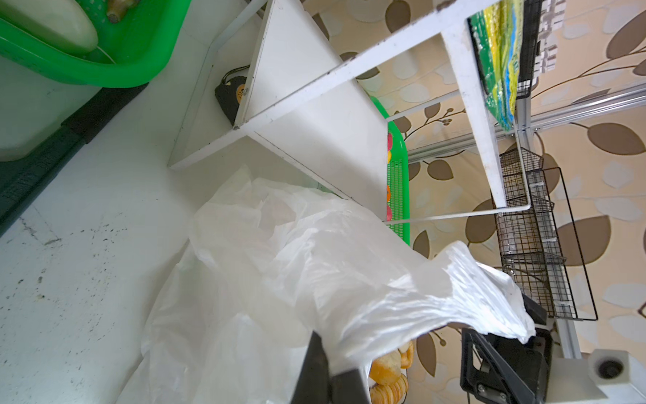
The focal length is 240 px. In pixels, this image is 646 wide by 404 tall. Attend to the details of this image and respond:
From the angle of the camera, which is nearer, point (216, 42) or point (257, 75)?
point (257, 75)

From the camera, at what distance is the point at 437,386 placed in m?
0.686

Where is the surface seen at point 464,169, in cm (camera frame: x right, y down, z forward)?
(48.2, -10.4, 80.9)

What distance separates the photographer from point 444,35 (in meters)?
0.120

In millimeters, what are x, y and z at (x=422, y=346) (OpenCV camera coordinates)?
(305, 413, 738)

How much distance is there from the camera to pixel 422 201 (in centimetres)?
87.0

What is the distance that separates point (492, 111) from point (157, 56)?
0.975 ft

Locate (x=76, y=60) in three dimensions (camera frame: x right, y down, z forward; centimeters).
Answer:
(-18.4, -9.9, 18.7)

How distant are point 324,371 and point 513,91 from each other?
21.8 cm

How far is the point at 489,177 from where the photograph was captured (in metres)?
0.243

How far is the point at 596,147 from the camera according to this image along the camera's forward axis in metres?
0.612

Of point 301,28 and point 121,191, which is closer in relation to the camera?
point 121,191

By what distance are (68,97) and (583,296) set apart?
958mm

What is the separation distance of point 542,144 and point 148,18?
92.7 centimetres

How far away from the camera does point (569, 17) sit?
0.453 metres

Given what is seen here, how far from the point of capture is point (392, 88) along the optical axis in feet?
2.129

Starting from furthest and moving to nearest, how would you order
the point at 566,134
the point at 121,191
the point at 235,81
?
1. the point at 566,134
2. the point at 235,81
3. the point at 121,191

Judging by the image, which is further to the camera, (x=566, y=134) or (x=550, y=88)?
(x=566, y=134)

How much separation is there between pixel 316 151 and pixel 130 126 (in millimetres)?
218

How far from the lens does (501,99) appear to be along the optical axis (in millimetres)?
178

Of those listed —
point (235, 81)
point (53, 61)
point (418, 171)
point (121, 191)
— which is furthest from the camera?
point (418, 171)

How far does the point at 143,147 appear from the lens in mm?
296

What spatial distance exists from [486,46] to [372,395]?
670 millimetres
